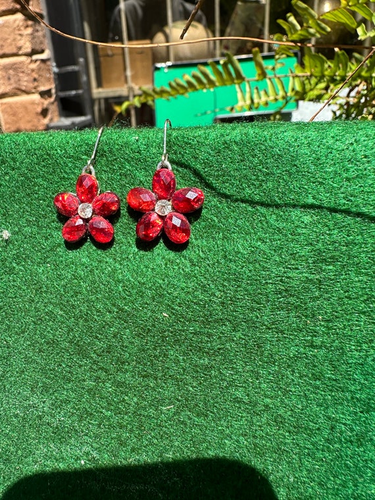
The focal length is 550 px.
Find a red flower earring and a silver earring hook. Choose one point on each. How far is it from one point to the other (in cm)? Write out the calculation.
Red flower earring: pixel (165, 204), depth ~ 20.0 cm
Silver earring hook: pixel (93, 155), depth ~ 20.7 cm
Gap across the image ~ 3.3 cm
Depth gap = 20.7 - 20.0 = 0.7 cm
Distance = sqrt(gap across the image**2 + depth gap**2) = sqrt(3.3**2 + 0.7**2) = 3.4 cm
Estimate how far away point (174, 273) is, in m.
0.209
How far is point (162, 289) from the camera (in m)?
0.211
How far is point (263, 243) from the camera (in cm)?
20.4
